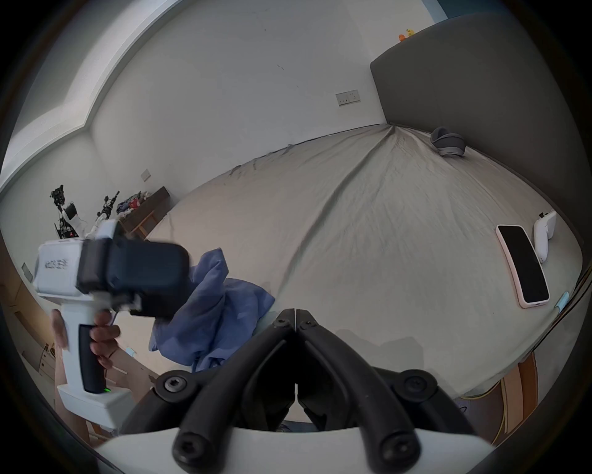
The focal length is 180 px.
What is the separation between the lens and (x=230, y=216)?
1.883ft

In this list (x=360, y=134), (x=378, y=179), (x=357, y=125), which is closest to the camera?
(x=378, y=179)

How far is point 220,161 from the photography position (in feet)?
4.57

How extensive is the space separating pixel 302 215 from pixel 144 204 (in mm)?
1786

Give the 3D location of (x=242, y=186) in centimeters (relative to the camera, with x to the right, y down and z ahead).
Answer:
(-26.5, -25.3, 82.2)

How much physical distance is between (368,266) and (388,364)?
135 mm

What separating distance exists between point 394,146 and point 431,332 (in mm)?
686

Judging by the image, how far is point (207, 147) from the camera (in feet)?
4.26

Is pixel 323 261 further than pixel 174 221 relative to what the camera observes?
No

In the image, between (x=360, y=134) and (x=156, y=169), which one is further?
(x=156, y=169)

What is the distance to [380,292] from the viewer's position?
198 millimetres

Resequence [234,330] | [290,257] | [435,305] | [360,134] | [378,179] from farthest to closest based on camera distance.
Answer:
[360,134] > [378,179] > [290,257] > [234,330] > [435,305]

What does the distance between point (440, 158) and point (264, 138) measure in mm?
1254

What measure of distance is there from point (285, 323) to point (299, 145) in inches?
52.03

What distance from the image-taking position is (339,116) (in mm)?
1112

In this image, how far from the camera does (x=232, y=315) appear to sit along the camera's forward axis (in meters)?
0.21

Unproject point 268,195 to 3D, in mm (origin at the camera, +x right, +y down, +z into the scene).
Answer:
(-95, -145, 588)

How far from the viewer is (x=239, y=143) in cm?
128.8

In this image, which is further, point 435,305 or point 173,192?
point 173,192

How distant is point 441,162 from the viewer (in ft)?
1.20

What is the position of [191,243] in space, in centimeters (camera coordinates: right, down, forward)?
(-35.8, 2.3, 53.3)

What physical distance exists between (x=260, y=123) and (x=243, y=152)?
0.29m

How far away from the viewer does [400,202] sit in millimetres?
308
